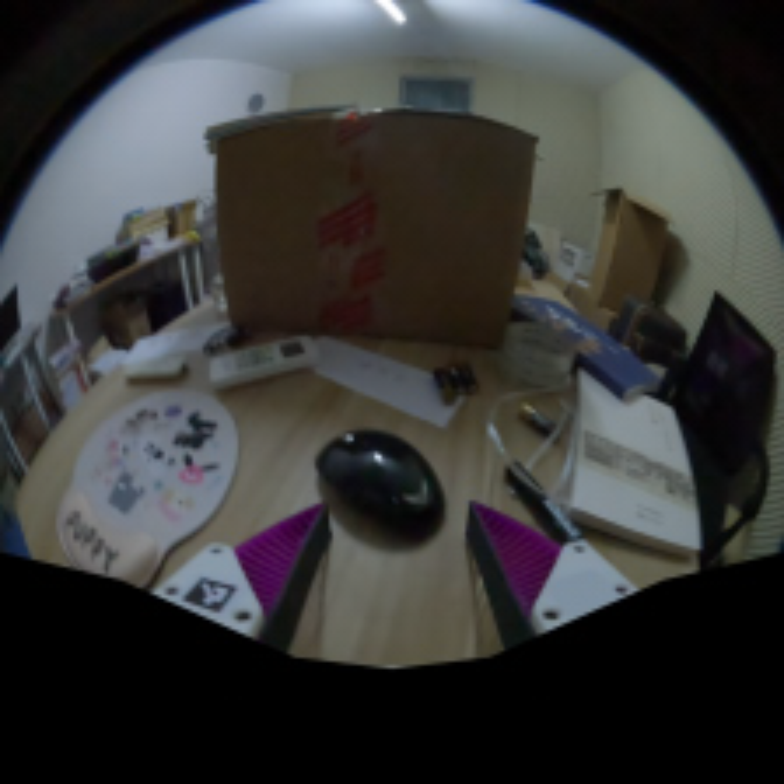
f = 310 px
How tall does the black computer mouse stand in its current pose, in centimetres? It's 3.4cm tall.
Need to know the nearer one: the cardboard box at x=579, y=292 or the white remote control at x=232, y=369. the white remote control
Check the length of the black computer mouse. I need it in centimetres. Maybe 9.0cm.
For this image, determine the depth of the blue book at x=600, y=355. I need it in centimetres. 37.2cm from the camera.
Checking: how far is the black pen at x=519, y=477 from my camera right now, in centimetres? I'd estimate 22.2cm.
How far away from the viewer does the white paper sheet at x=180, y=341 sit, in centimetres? Depth: 41.5cm.
